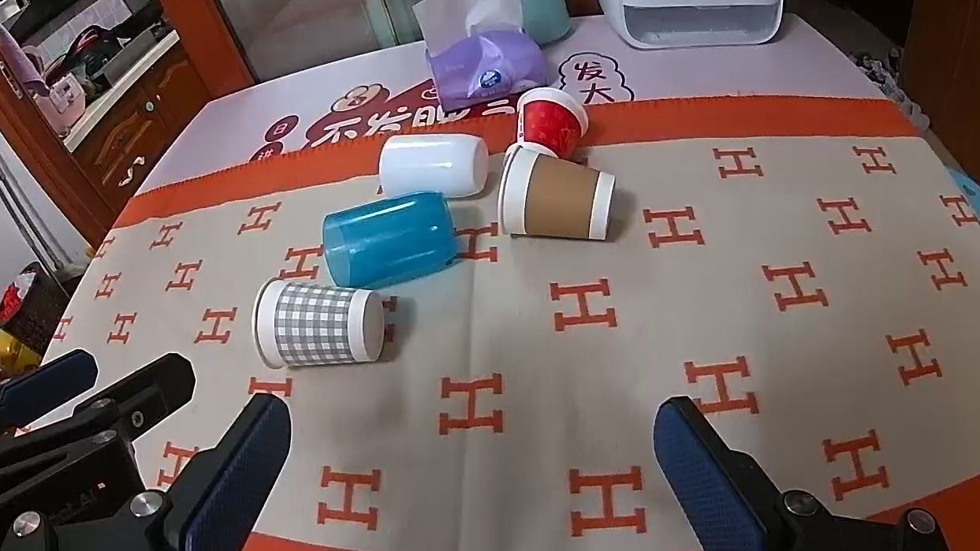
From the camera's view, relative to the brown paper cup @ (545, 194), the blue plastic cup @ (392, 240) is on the left.
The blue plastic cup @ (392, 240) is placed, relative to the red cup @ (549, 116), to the left in this shot.
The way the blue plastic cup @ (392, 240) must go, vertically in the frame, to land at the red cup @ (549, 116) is up.
